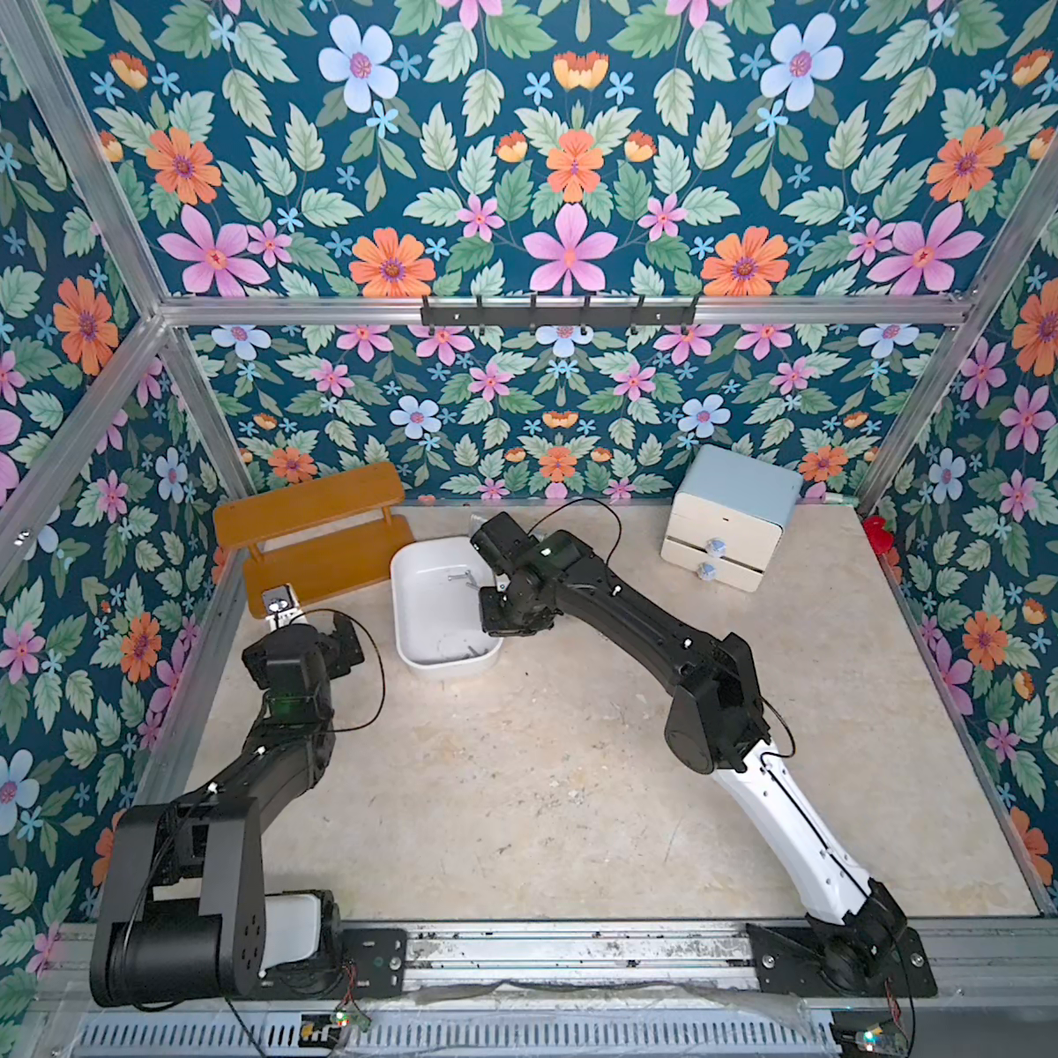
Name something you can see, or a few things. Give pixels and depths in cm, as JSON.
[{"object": "orange wooden two-tier shelf", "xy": [326, 535], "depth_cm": 117.5}]
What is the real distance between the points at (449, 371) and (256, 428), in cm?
36.4
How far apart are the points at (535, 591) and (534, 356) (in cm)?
46.8
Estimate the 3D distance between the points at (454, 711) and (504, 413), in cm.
50.5
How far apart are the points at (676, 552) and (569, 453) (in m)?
0.268
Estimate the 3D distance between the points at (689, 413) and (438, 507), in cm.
48.9
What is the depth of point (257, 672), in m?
0.829
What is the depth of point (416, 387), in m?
1.072
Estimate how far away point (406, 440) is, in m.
1.153
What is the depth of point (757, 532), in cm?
98.6
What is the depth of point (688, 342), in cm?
101.9
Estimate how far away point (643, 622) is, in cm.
66.9
